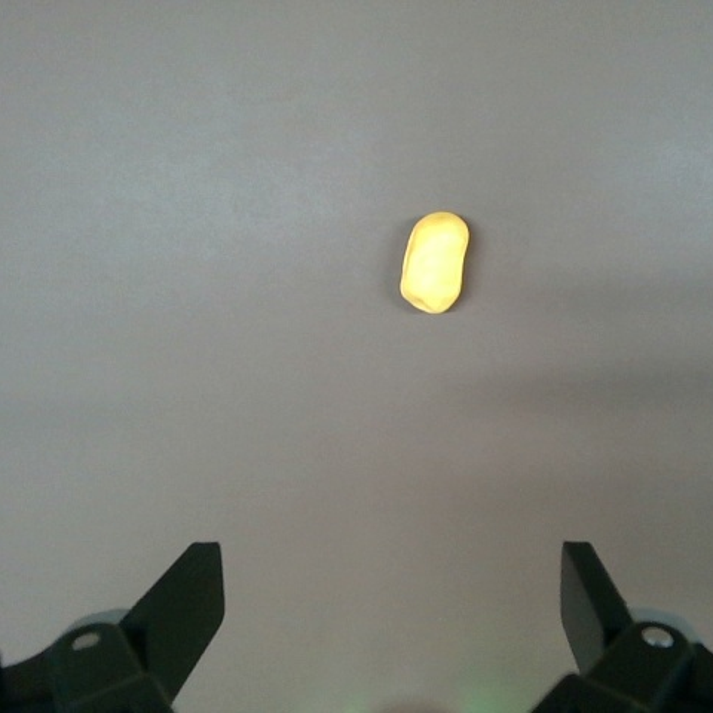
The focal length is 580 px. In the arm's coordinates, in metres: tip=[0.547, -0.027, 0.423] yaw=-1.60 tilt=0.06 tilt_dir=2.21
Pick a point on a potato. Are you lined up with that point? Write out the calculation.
Potato: at (437, 262)
Spot straight below the gripper: (438, 372)
Error right in the image ≈ 0.002 m
Error up in the image ≈ 0.108 m
Image right, in the arm's axes = (cos(yaw), sin(yaw)) = (cos(-1.60), sin(-1.60)) = (-0.029, -1.000)
Image up, in the arm's axes = (-sin(yaw), cos(yaw)) = (1.000, -0.029)
Move = error right × image right + error up × image up = 0.002 × (-0.029, -1.000) + 0.108 × (1.000, -0.029) = (0.108, -0.005) m
Goal = tip + move = (0.547, -0.027) + (0.108, -0.005) = (0.655, -0.032) m
Distance to move = √(0.108² + (-0.005)²) = 0.108 m
Lined up (within 0.02 m)? 0.108 ≥ 0.02, so no
